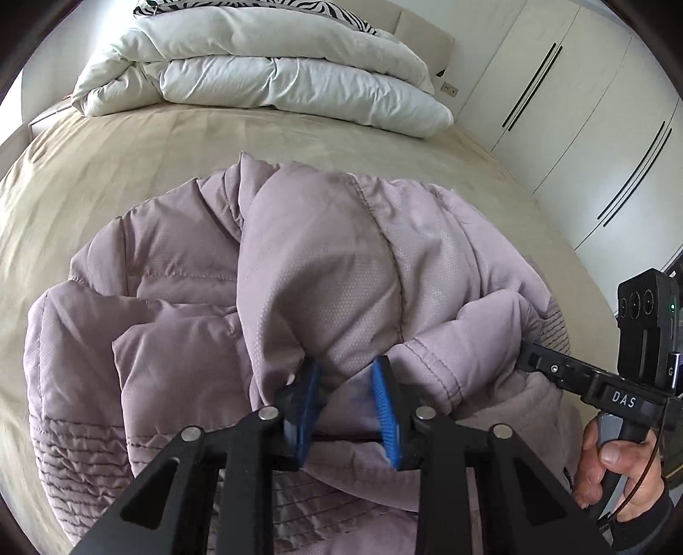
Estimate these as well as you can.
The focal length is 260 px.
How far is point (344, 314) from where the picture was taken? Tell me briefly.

In camera coordinates, point (344, 314) has a depth of 12 cm.

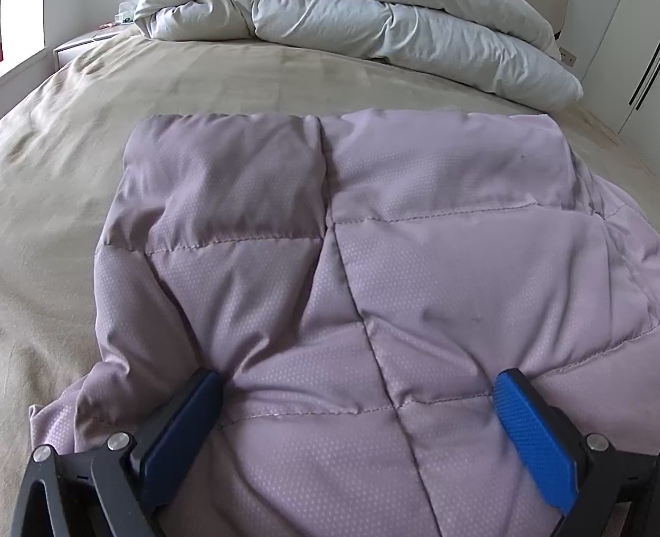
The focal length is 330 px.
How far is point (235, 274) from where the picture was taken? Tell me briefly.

In camera coordinates, point (235, 274) has a depth of 11 cm.

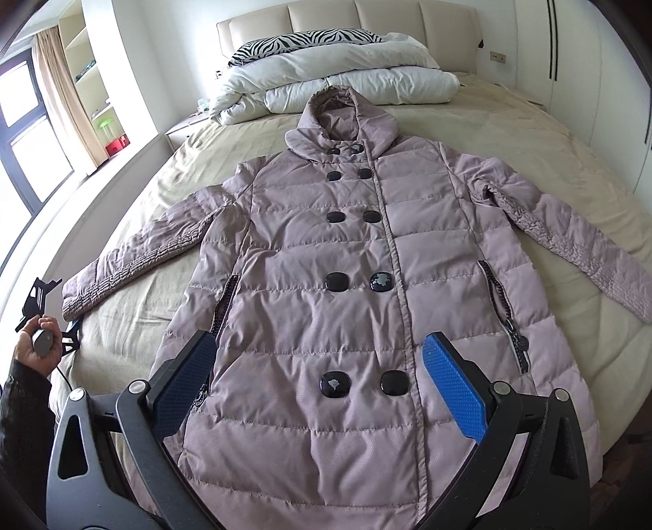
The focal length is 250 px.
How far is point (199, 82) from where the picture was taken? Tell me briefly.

In camera coordinates, point (199, 82) has a depth of 146 cm.

